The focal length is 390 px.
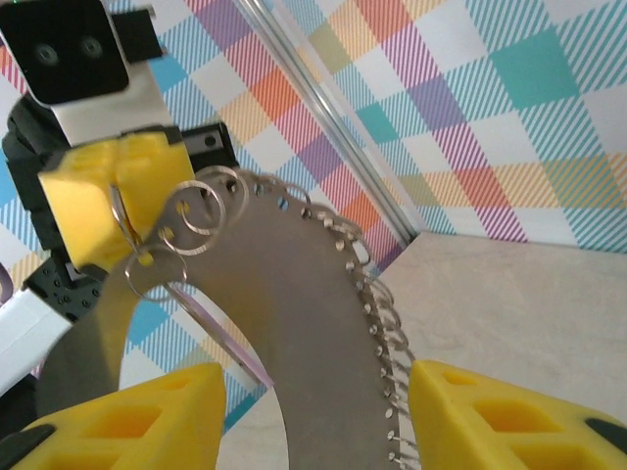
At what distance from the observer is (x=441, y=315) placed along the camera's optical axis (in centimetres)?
68.2

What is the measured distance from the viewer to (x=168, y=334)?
792mm

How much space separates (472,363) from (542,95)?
0.38 meters

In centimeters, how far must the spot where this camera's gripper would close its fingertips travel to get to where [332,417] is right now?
4.3

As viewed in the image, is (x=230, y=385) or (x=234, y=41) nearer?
(x=234, y=41)

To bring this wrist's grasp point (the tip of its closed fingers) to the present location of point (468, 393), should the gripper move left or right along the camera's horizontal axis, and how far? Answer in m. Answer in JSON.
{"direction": "right", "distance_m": 0.029}

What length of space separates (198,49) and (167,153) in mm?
753

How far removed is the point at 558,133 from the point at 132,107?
1.749 feet

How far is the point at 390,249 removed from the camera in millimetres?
1009

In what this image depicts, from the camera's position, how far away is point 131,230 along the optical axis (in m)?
0.12

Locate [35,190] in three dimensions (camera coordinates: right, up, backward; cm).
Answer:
(-12.4, 2.1, -17.3)

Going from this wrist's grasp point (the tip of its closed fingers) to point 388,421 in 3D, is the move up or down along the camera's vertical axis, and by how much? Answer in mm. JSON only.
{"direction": "down", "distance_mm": 28}

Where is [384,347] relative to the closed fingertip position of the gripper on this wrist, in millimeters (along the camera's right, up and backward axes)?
(23, -1, -34)

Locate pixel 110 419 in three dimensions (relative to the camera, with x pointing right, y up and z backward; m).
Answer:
(-0.037, -0.034, -0.070)

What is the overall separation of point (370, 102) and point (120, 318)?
73.4 centimetres

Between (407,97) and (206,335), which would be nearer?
(407,97)

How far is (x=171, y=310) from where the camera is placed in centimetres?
79.1

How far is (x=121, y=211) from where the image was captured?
0.12 m

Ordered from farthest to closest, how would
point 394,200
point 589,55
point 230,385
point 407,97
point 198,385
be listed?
point 394,200
point 230,385
point 407,97
point 589,55
point 198,385

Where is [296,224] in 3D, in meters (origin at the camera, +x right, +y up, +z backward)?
(-0.004, 0.004, -0.121)

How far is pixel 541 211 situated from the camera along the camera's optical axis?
0.62m

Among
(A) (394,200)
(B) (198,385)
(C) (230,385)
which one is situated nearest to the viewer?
(B) (198,385)

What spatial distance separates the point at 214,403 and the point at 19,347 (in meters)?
0.30

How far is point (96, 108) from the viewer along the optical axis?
19.2 cm

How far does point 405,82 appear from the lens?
2.156 feet

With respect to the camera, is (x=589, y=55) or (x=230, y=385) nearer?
(x=589, y=55)

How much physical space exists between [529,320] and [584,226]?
0.17m
